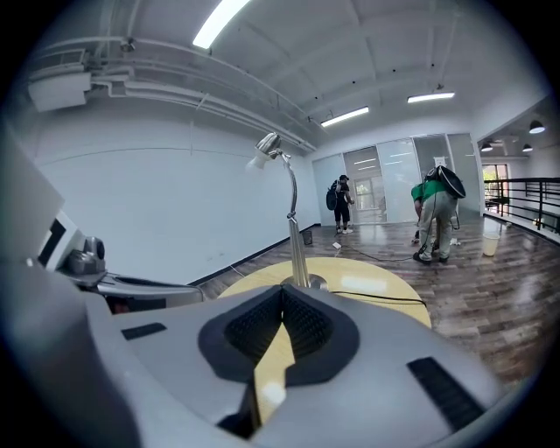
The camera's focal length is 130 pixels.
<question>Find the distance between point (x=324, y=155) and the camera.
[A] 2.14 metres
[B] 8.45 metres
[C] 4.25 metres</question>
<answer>C</answer>
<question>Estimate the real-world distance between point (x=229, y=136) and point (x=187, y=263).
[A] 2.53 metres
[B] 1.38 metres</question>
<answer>A</answer>
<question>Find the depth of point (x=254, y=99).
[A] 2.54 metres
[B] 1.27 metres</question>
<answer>A</answer>
